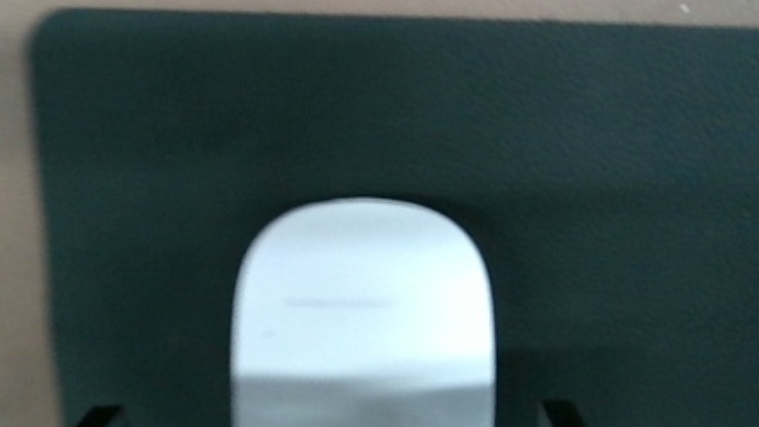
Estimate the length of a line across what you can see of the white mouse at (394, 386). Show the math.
Real size ≈ 5.9 cm
Edge pixels: (231, 386), (493, 386)
Apparent size = 493 - 231 = 262 px
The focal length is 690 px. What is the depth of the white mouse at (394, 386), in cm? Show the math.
Distance from the camera = focal length × real size / apparent size = 690 × 5.9 / 262 = 15.5 cm
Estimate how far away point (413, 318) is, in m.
0.150
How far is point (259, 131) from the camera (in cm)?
16.1
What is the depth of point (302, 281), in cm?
15.2
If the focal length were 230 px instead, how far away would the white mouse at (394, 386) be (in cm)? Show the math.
Distance from the camera = focal length × real size / apparent size = 230 × 5.9 / 262 = 5.2 cm
